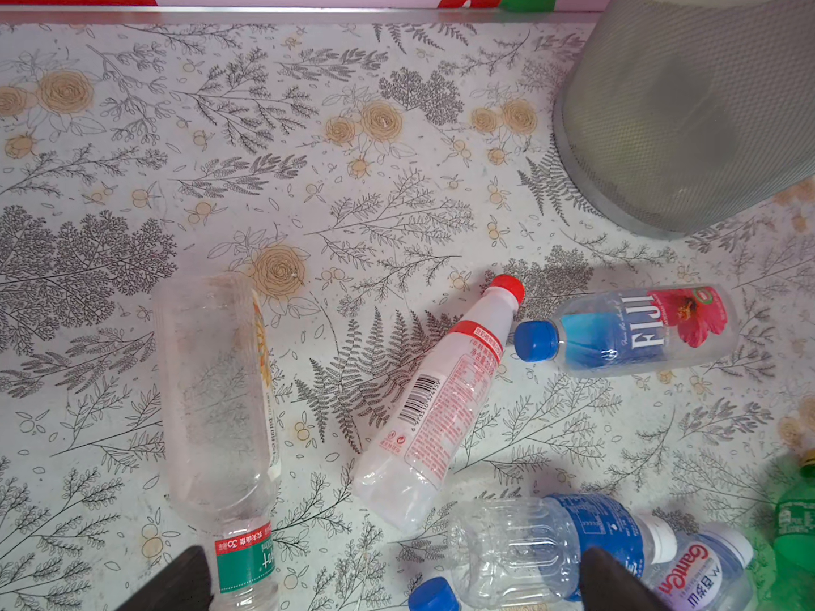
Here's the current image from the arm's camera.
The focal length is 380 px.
> In the left-right direction, how far is the red-capped white bottle seen at (404,464) from the fingers?
0.002 meters to the right.
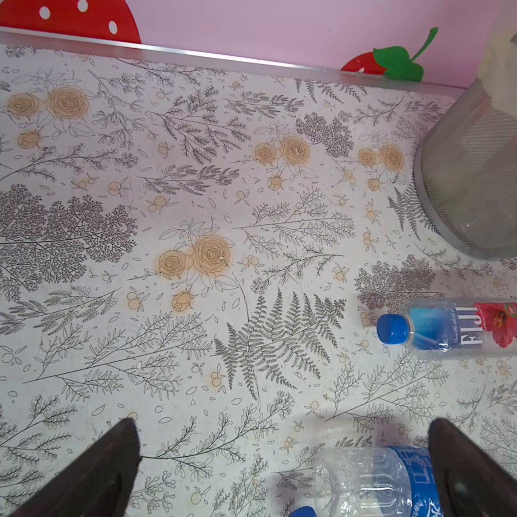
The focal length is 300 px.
> In the left-right direction, how far is the bottle seen at (442,327) from the fingers?
0.157 meters to the right.
